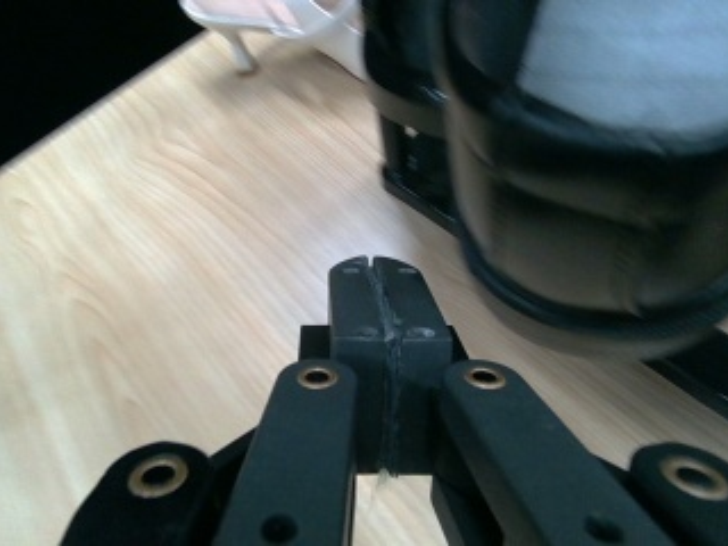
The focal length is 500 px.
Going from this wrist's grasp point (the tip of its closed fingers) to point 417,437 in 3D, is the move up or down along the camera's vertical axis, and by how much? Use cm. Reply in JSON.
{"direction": "down", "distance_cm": 2.2}

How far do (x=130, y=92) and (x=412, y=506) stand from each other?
1.290ft

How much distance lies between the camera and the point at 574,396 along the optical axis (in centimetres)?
23.3

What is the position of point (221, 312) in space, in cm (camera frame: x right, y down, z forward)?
(-8.4, 2.3, 28.6)

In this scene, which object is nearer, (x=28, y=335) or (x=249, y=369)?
(x=249, y=369)

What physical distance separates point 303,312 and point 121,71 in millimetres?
397

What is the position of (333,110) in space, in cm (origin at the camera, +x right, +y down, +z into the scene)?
(-2.3, -11.8, 35.7)

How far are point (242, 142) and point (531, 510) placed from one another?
1.131 feet

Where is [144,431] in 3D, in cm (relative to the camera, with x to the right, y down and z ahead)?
(-11.8, 8.5, 25.7)

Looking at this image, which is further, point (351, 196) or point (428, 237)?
point (351, 196)

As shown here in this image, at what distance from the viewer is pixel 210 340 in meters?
0.278

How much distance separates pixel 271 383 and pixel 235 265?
83mm

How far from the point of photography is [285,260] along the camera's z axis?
297 millimetres

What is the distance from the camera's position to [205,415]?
0.256m

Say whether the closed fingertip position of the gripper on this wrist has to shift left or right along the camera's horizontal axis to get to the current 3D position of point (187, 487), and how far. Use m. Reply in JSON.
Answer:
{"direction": "left", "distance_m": 0.021}

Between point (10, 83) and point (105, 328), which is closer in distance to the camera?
point (105, 328)

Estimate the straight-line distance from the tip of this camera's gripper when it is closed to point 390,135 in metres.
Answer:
0.187

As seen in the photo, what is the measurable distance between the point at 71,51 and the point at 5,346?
34.1cm

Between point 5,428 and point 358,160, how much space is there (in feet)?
0.879

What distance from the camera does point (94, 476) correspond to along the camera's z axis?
249mm

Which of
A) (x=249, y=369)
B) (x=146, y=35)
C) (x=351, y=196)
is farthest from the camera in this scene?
(x=146, y=35)

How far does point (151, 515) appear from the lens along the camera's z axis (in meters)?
0.050

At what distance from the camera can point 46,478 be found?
9.94 inches

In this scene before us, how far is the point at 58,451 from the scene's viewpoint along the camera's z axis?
0.259m

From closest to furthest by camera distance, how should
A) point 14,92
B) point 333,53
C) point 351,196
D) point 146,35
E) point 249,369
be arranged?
point 249,369, point 351,196, point 333,53, point 14,92, point 146,35

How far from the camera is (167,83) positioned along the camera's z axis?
408 mm

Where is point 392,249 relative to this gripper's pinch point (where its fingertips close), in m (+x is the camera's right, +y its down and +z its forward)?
(0.015, -0.020, 0.177)
